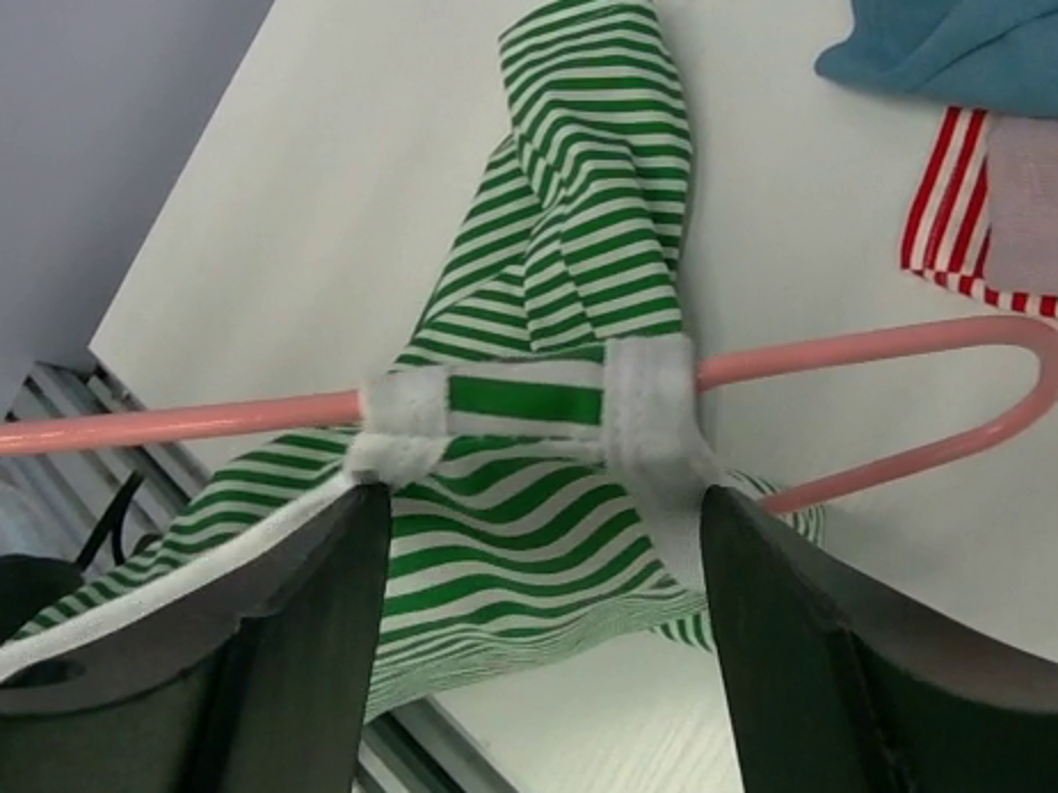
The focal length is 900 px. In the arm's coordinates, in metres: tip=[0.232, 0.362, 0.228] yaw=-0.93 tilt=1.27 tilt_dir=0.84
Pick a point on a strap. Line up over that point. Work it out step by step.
Strap: at (524, 401)
Going straight down, the gripper lands at: (588, 525)
Offset right in the picture ≈ 0.010 m, ignoring height (the point only appears left of the landing spot because of the viewpoint)
Offset up in the picture ≈ 0.011 m
Picture right, in the arm's axes = (cos(yaw), sin(yaw)) = (cos(-0.93), sin(-0.93)) = (0.598, -0.802)
Picture up, in the arm's axes = (-sin(yaw), cos(yaw)) = (0.802, 0.598)
Move = offset right * picture right + offset up * picture up = 0.010 * (0.598, -0.802) + 0.011 * (0.802, 0.598) = (0.015, -0.001) m
Goal = tip + move = (0.232, 0.362) + (0.015, -0.001) = (0.247, 0.361) m
Length of the move = sqrt(0.015^2 + (-0.001)^2) = 0.015 m
Lined up to begin with (within 0.02 m)? 0.015 < 0.02, so yes
